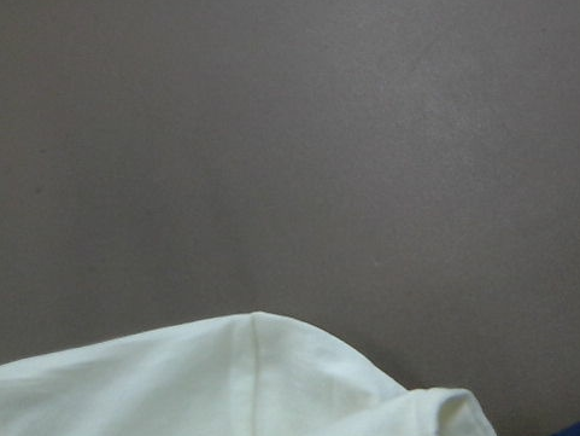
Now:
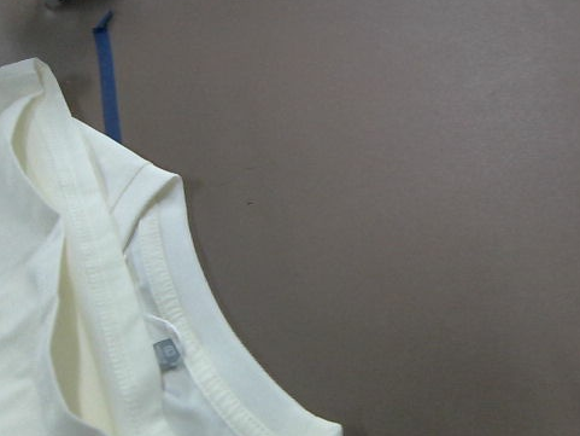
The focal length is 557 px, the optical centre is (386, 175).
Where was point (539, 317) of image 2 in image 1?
[381, 288]
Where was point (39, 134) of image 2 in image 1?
out of view
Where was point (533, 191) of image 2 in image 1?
[373, 147]
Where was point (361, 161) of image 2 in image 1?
[177, 131]
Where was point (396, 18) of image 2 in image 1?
out of view
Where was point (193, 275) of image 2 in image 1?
out of view
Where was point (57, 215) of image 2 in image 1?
out of view
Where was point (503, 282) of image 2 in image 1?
[340, 252]
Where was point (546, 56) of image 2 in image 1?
[386, 0]
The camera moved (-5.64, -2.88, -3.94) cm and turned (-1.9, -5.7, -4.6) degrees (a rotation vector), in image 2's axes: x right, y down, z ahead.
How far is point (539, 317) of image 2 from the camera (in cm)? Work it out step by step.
Match in image 1: (381, 288)
Lens distortion: small
Corrected for the turn = (381, 288) rotated by (1.9, 5.7, 4.6) degrees = (428, 271)
Shift in x = 428 - 539 = -111 px
Pixels from centre = 428 - 386 = 42 px
Depth = (focal length * move right - pixels from centre * move ahead) / shift = (557 * (-5.64) - 42 * (-3.94)) / (-111) = (-3141.48 - (-165.48)) / (-111) = -2976 / (-111) = 26.8 cm
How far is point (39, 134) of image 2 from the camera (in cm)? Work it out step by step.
Match in image 1: out of view, so can't triangulate
Depth by eye: about 34.0 cm
